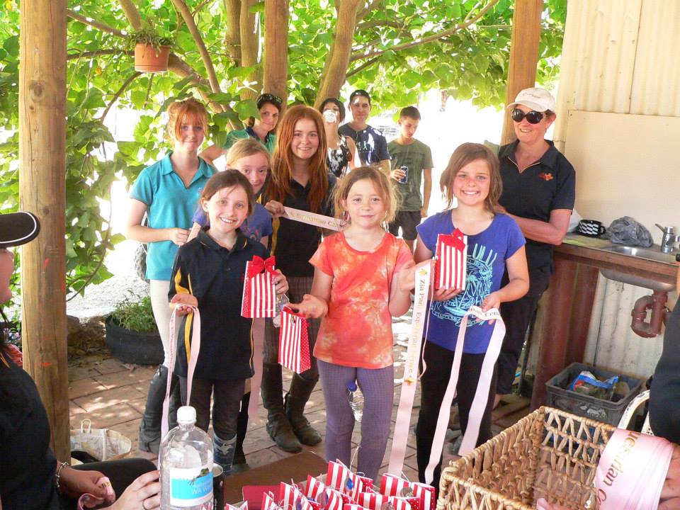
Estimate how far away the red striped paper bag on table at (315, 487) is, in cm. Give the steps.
Edge pixels: (315, 477), (316, 501)
Physical size ≈ 6.5 cm
Size in pixels = √((316 - 315)² + (501 - 477)²) = 24 px
Focal length ≈ 710 px
Depth = focal length × physical size / size in pixels = 710 × 6.5 / 24 = 192.3 cm
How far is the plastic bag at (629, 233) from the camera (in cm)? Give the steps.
Edge pixels: (606, 229), (653, 241)
Physical size ≈ 30.1 cm
Size in pixels = √((653 - 606)² + (241 - 229)²) = 49 px
Depth = focal length × physical size / size in pixels = 710 × 30.1 / 49 = 436.1 cm
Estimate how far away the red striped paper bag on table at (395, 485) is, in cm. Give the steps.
Edge pixels: (380, 484), (410, 484)
Physical size ≈ 8.1 cm
Size in pixels = 410 - 380 = 30 px
Depth = focal length × physical size / size in pixels = 710 × 8.1 / 30 = 191.7 cm
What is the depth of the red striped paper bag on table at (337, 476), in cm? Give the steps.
Edge pixels: (339, 461), (339, 490)
Physical size ≈ 7.9 cm
Size in pixels = 490 - 461 = 29 px
Depth = focal length × physical size / size in pixels = 710 × 7.9 / 29 = 193.4 cm
